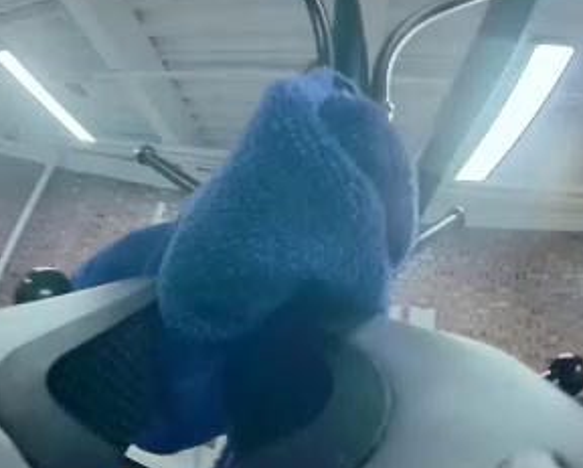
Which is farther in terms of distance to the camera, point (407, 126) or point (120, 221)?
point (120, 221)

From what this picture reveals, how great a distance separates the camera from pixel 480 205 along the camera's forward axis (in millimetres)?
2846

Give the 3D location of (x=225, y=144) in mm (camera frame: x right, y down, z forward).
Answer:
(-690, -945, 3181)

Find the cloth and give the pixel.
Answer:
(286, 213)

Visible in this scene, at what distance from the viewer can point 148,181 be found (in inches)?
123.23

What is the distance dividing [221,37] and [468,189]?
231.0 cm

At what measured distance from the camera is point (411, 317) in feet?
8.83

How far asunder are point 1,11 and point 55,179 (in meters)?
2.32

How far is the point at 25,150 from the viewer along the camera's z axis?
322.8 cm

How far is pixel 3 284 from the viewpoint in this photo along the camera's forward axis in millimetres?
2852

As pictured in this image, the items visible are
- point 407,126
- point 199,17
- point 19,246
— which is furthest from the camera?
point 19,246

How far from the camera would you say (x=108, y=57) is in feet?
5.09

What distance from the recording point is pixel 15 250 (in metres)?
2.97

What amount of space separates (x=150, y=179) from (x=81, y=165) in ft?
3.64

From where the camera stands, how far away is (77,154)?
3270 mm

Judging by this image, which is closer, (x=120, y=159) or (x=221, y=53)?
(x=221, y=53)

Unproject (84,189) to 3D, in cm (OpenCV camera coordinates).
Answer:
(-248.3, -41.1, 316.5)

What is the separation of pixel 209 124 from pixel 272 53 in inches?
47.13
